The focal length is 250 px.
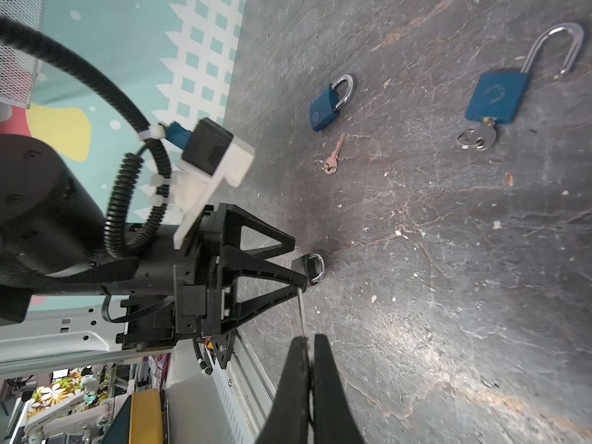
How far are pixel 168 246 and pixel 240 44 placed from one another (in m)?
0.584

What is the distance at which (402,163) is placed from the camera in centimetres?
19.3

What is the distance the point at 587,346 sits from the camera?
0.346 feet

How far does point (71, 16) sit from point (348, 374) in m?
0.795

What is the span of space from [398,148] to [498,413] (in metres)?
0.169

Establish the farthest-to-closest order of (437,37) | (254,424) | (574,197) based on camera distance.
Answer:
(254,424) > (437,37) > (574,197)

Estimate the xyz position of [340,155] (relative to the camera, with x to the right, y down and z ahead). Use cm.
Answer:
(4.7, -6.6, 25.7)

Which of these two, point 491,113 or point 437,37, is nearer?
point 491,113

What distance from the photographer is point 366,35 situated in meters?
0.242

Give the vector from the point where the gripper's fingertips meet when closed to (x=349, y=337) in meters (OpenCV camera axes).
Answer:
(0.043, 0.048, 0.125)

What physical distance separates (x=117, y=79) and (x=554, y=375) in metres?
0.810

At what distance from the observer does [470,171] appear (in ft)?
0.498

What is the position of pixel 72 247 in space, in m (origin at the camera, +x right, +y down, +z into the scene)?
(-0.139, 0.015, 0.165)

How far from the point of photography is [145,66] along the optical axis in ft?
2.003

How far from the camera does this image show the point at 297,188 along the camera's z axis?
12.51 inches

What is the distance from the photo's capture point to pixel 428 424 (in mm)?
159

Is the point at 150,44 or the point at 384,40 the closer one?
the point at 384,40

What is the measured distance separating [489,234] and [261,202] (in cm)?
31.3

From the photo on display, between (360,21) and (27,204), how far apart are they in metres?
0.302

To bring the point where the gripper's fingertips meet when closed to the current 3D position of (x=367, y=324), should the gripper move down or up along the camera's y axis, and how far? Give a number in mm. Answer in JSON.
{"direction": "down", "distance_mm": 32}

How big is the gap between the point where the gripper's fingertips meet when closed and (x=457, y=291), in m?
0.112

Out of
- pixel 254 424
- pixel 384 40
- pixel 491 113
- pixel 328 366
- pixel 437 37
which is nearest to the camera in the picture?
pixel 328 366

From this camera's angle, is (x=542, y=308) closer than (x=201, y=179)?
Yes

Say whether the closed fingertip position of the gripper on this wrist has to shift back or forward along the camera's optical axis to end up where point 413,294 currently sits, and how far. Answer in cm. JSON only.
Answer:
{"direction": "forward", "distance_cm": 8.0}

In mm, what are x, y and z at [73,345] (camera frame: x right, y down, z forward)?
(-299, 155, 362)

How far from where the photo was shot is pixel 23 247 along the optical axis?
145 mm

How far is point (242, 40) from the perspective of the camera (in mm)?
595
